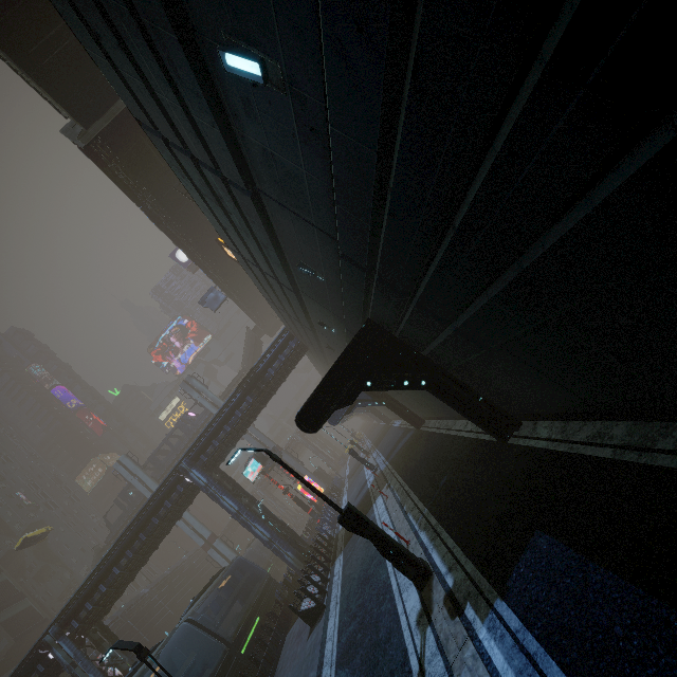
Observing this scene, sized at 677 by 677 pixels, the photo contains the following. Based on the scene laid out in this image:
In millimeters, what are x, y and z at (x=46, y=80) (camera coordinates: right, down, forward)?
(-13933, -12270, 16125)

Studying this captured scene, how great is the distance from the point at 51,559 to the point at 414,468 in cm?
8953

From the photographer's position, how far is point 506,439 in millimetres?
8977

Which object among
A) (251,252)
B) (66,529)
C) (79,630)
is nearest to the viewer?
(251,252)

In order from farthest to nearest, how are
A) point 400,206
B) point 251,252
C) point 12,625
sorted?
1. point 12,625
2. point 251,252
3. point 400,206

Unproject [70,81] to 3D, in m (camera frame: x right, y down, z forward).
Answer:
(-13.19, -12.62, 16.66)

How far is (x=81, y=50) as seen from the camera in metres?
16.5

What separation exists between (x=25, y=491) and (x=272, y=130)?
96.2 m

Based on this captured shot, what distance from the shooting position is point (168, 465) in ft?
159

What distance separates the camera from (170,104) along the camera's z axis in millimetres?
6211

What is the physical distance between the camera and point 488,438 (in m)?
10.3

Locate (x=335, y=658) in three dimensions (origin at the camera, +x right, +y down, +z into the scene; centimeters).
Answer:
(-8, 953, 1008)

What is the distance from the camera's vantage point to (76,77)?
16750 mm

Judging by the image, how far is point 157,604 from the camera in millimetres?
47406

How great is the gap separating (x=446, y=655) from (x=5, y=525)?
97.9 m

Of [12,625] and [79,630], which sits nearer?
[79,630]

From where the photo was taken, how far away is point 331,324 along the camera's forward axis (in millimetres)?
15102

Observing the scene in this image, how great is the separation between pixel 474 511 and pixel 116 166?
24.9m

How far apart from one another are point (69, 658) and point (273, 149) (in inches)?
1358

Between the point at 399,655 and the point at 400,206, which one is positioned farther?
the point at 399,655

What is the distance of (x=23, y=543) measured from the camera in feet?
130

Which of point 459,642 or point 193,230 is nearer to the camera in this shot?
point 459,642

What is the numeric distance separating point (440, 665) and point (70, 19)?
42.6ft
